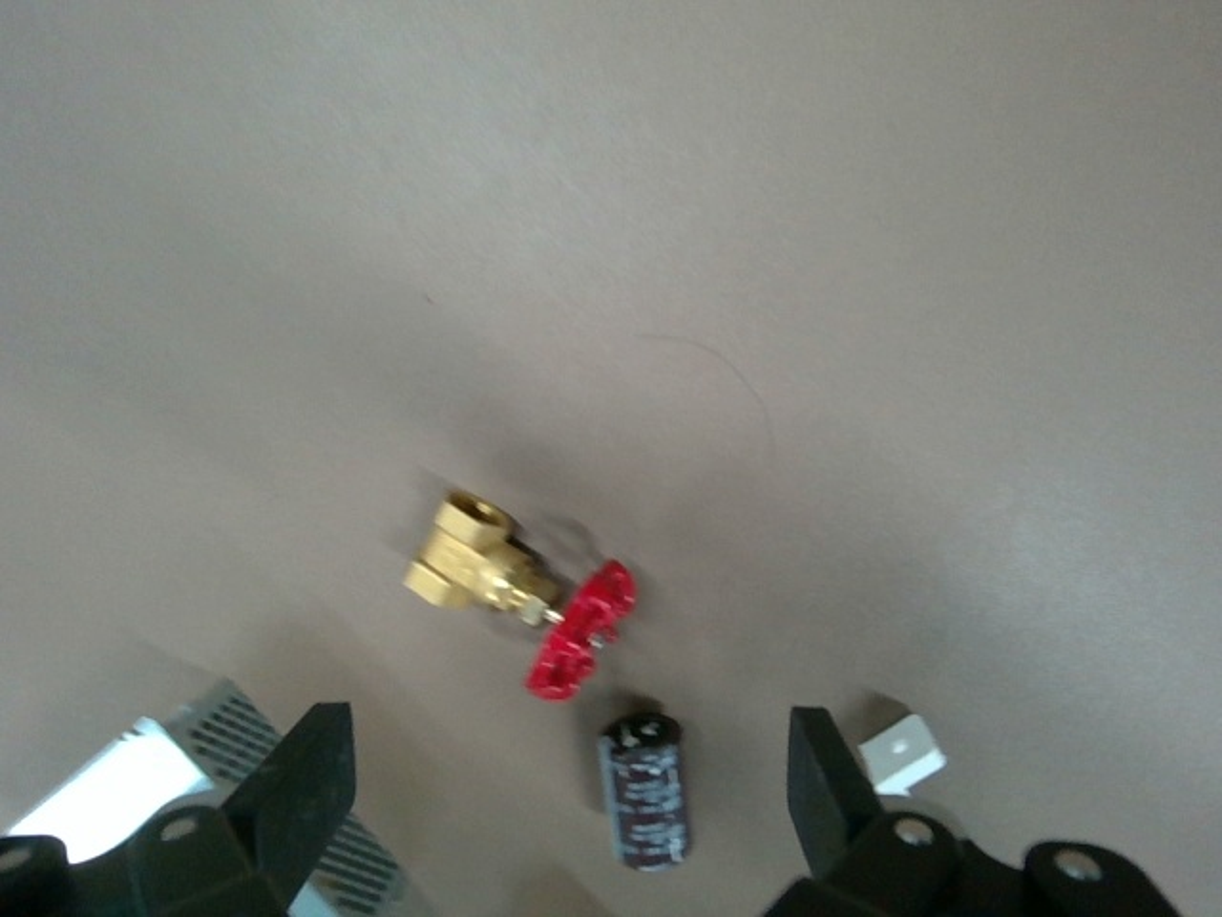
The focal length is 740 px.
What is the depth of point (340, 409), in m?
0.265
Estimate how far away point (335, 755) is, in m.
0.142
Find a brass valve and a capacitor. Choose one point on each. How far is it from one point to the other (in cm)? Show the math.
Brass valve: pixel (468, 564), depth: about 24.7 cm
Capacitor: pixel (638, 746), depth: about 25.8 cm
Offset across the image: about 8.6 cm
Depth offset = 25.8 - 24.7 = 1.1 cm
Straight-line distance = sqrt(offset across the image^2 + depth offset^2) = sqrt(8.6^2 + 1.1^2) = 8.7 cm
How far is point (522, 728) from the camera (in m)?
0.284
